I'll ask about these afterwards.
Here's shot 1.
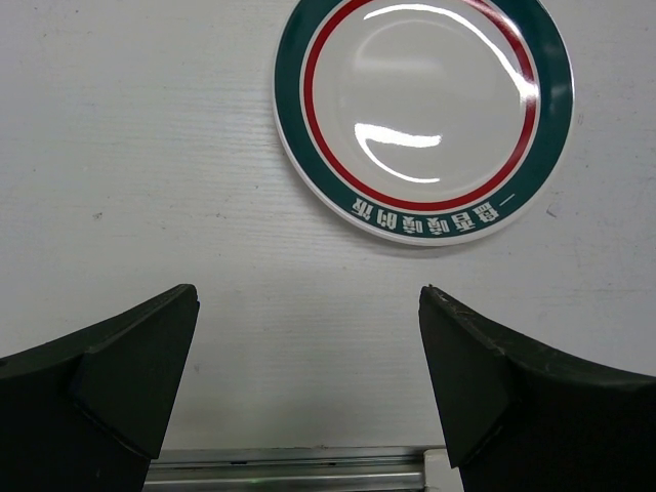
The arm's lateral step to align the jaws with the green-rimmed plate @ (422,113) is 67 millimetres right.
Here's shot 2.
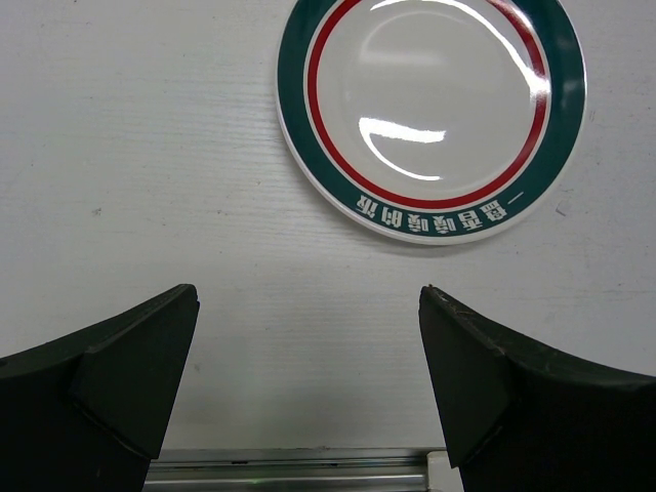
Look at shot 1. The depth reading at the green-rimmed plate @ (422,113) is 244 millimetres.
